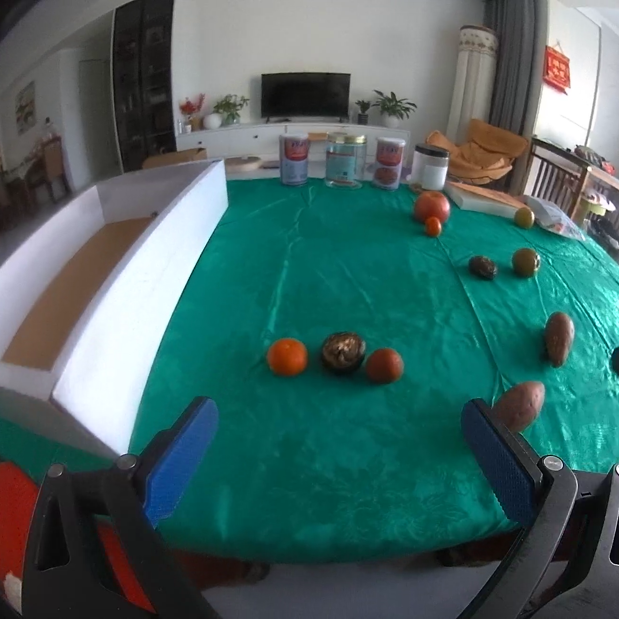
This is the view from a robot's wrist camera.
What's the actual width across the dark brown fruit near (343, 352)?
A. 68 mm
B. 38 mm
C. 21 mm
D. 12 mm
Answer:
B. 38 mm
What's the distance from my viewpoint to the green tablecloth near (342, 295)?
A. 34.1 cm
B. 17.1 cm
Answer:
A. 34.1 cm
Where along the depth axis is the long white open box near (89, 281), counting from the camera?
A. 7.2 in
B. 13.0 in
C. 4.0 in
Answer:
B. 13.0 in
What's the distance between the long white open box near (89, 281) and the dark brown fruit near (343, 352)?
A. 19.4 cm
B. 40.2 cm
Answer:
B. 40.2 cm
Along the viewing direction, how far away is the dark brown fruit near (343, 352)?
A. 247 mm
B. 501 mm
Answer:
A. 247 mm
